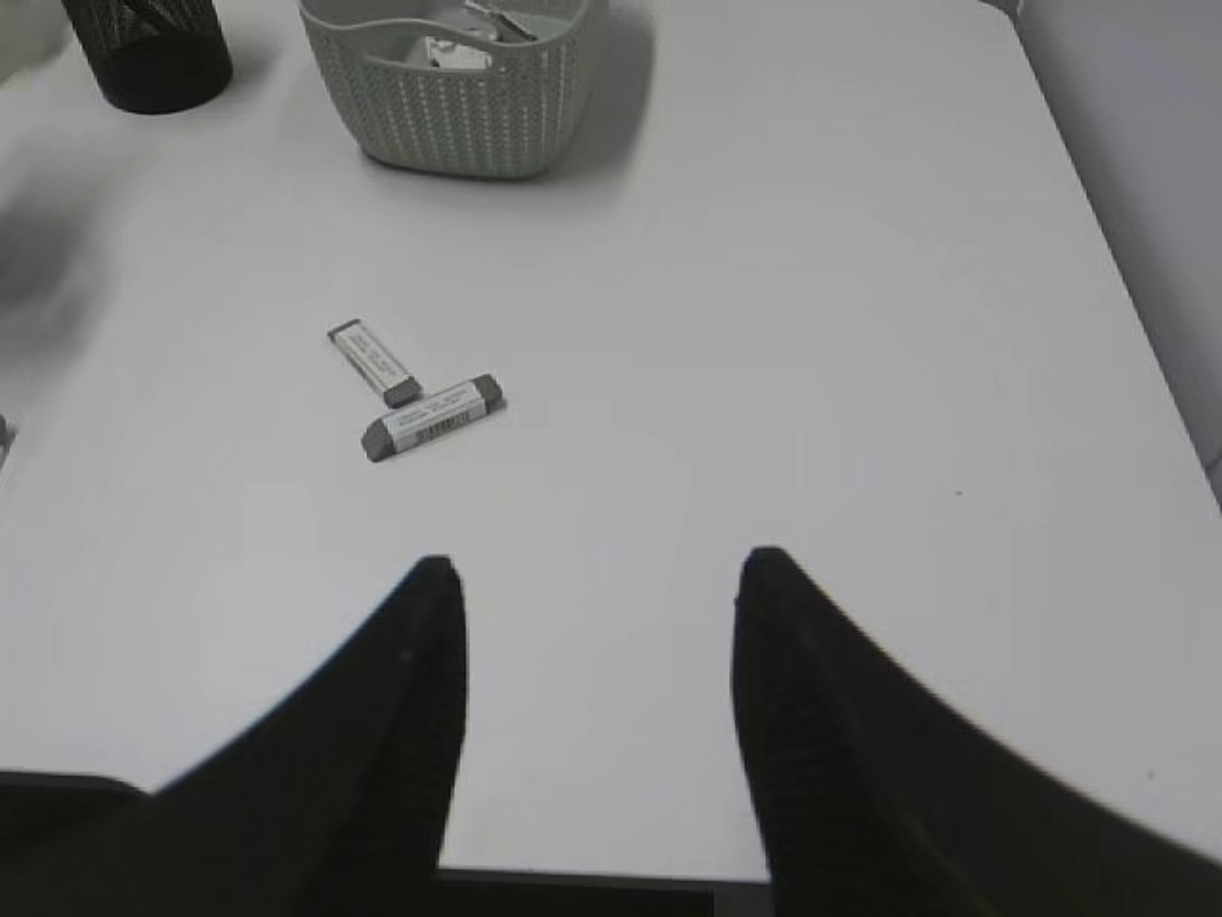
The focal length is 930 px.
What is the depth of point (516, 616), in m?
0.37
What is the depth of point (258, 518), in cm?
39.0
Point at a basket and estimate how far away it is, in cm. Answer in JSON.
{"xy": [503, 119], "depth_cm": 48.7}
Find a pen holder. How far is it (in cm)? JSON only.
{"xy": [159, 56], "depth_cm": 53.6}
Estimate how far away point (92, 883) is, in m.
0.06
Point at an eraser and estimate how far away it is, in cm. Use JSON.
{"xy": [354, 339], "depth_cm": 44.1}
